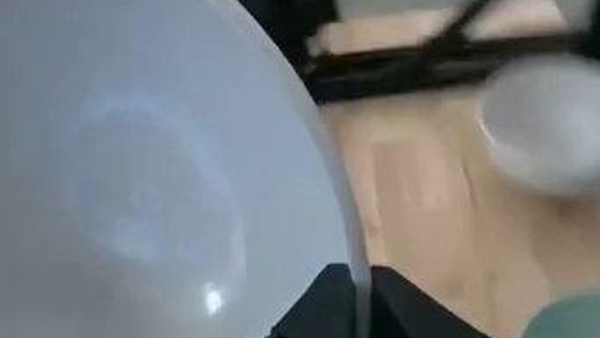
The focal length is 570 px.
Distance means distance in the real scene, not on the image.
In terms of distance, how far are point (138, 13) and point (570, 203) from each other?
1.694 ft

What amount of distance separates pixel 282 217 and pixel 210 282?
3.2 cm

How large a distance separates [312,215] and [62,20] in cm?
7.1

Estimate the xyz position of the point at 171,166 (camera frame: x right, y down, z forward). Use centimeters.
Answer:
(-3.2, -0.1, 14.1)

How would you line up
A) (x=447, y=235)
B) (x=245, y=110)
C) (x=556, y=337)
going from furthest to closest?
(x=447, y=235) → (x=556, y=337) → (x=245, y=110)

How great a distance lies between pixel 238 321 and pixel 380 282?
55 millimetres

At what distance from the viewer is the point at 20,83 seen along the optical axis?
0.139 meters

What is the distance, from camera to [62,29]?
12.9cm

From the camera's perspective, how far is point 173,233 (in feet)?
0.476

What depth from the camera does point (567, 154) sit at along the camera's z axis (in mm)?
546

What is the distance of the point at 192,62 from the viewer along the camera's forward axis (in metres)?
0.124

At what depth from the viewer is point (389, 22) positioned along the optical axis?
0.715m

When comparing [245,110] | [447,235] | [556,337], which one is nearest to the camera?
[245,110]

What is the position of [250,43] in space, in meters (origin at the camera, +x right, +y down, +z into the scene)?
(-0.009, -0.024, 0.111)

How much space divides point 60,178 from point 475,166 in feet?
1.659

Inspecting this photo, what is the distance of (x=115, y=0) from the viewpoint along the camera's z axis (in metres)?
0.121

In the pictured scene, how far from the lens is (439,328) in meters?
0.076

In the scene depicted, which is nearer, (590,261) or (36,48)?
(36,48)

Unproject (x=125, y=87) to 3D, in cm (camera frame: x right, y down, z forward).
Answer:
(-4.1, -1.9, 13.5)

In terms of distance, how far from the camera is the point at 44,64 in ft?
0.445

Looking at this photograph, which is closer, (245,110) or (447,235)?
(245,110)

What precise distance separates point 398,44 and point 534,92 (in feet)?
0.593

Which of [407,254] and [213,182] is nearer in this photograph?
[213,182]
